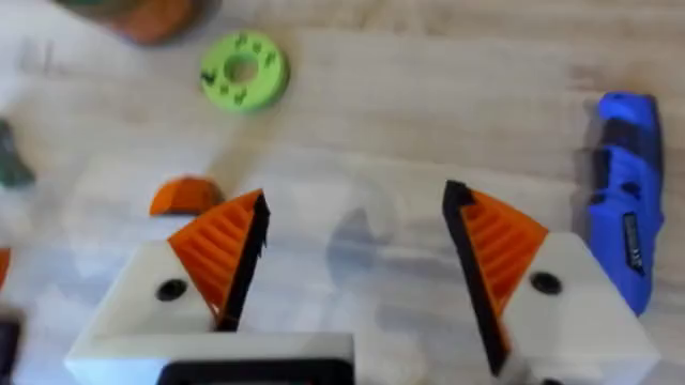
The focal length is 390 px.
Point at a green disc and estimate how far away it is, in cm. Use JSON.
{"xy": [243, 62], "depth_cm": 41.7}
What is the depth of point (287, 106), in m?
0.412
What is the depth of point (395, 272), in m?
0.371
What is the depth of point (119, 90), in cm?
44.1
